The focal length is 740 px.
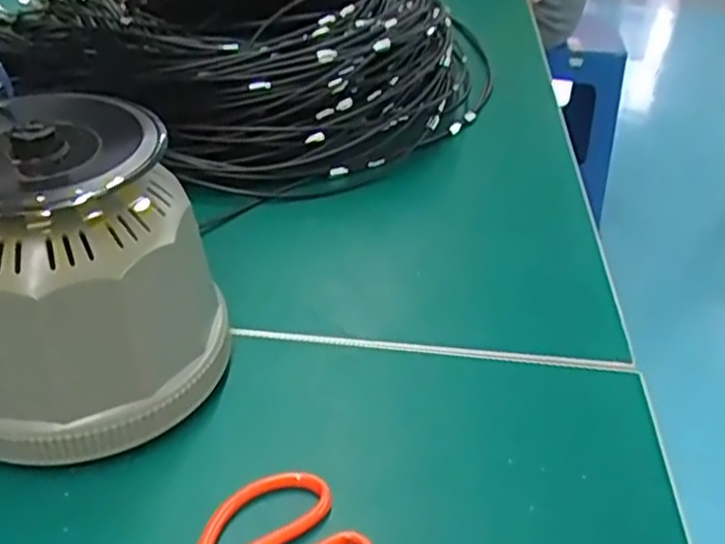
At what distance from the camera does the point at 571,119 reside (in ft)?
6.96

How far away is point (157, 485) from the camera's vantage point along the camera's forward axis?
14.88 inches

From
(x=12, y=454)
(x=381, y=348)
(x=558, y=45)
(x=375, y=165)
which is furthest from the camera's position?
(x=558, y=45)

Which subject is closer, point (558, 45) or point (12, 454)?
point (12, 454)

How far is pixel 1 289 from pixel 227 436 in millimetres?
140

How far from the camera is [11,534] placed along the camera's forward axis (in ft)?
1.15

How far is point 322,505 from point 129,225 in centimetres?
16.5

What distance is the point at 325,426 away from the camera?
16.10 inches

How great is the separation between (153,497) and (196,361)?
7.3 cm

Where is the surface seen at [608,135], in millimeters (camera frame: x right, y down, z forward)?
(693, -384, 2093)

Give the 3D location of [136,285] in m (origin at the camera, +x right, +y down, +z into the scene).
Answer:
(-0.108, 0.007, 0.355)

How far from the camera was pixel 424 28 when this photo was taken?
2.279 feet

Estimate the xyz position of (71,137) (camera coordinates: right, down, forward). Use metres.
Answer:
(-0.146, -0.068, 0.374)

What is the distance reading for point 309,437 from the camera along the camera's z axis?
15.87 inches

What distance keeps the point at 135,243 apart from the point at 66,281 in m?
0.04

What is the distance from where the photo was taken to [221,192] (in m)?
0.59

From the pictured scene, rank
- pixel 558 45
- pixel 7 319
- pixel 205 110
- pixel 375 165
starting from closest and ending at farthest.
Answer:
1. pixel 7 319
2. pixel 205 110
3. pixel 375 165
4. pixel 558 45

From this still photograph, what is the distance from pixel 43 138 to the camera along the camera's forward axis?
0.35 m

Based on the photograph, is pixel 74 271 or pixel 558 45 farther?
pixel 558 45

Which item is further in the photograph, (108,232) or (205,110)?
(205,110)

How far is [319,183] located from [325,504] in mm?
316

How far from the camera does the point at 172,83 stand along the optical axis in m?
0.57

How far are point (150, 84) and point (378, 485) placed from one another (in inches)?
13.87
